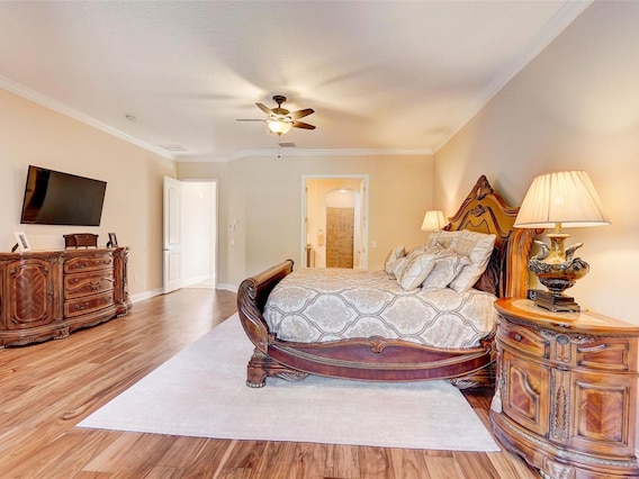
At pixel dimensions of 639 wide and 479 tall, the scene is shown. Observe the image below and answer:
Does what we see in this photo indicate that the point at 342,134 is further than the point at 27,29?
Yes

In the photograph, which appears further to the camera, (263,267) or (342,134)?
(263,267)

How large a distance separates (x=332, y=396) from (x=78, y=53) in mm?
3597

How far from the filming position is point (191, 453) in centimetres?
169

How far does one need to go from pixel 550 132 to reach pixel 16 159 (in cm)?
523

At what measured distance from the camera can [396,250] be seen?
3844 millimetres

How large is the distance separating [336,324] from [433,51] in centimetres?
240

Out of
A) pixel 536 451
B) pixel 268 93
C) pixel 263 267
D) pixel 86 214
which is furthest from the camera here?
pixel 263 267

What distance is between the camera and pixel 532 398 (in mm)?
1557

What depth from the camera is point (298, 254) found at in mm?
5753

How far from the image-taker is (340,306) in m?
2.37

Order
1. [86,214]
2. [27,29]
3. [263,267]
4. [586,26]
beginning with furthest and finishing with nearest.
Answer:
[263,267] > [86,214] > [27,29] > [586,26]

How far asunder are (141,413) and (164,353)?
108 cm

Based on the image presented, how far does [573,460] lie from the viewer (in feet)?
4.63

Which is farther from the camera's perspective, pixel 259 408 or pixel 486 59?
pixel 486 59

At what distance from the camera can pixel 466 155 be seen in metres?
3.88

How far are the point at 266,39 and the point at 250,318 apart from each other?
2248 millimetres

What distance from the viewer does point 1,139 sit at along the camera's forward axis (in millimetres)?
3245

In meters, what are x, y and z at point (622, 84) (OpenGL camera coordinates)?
(1.68, 0.85, -1.63)

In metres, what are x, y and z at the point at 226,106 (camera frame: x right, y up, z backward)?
(-1.14, 1.65, -3.73)

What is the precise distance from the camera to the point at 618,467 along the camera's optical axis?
4.45ft

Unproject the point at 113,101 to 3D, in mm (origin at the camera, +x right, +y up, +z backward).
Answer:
(-2498, 1669, -3674)

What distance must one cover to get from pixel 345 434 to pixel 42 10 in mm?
3541
